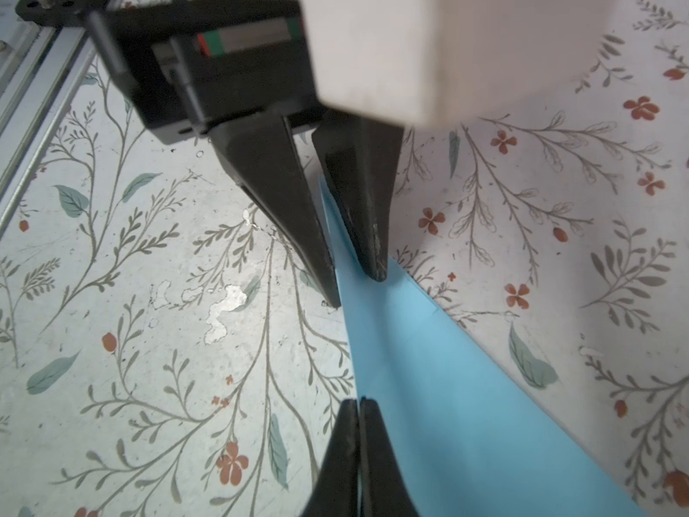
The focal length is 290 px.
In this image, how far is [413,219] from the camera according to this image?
0.511 ft

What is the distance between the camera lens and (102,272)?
0.582ft

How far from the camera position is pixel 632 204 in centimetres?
13.9

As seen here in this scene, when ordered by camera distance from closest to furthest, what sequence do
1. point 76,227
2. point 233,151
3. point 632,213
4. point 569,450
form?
point 233,151 < point 569,450 < point 632,213 < point 76,227

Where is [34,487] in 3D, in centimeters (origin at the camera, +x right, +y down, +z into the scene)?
(-14.7, 10.2, 15.0)

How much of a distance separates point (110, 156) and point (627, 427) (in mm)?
316

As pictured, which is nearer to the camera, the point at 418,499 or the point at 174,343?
the point at 418,499

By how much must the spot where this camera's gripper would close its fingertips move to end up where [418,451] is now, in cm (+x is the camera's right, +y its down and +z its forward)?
(2.7, 2.8, 2.6)

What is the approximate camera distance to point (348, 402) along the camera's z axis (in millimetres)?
92

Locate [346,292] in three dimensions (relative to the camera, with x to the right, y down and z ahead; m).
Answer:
(0.002, 0.016, 0.147)

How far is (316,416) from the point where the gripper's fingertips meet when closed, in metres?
0.050

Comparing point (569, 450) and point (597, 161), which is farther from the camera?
point (597, 161)

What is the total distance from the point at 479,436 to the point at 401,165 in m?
0.131

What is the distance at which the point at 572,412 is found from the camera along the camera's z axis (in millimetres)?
121

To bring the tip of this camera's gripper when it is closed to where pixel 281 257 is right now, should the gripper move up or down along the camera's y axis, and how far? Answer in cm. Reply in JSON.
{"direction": "up", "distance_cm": 4.9}

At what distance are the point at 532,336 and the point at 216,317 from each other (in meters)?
0.158

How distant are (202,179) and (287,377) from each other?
124 mm

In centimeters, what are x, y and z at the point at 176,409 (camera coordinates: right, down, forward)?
(-8.2, 6.9, 14.9)

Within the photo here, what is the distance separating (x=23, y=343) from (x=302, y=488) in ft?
0.565

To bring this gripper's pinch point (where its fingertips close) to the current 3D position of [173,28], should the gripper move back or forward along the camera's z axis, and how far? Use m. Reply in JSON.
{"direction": "back", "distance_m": 0.019}

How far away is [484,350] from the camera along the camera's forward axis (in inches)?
5.24

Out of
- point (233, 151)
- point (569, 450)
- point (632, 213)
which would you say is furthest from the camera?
point (632, 213)

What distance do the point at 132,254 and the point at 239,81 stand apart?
14.0cm

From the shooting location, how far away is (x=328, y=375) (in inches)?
5.57

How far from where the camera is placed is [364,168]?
11.0 centimetres

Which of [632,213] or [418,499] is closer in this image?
[418,499]

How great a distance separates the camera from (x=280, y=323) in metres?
0.152
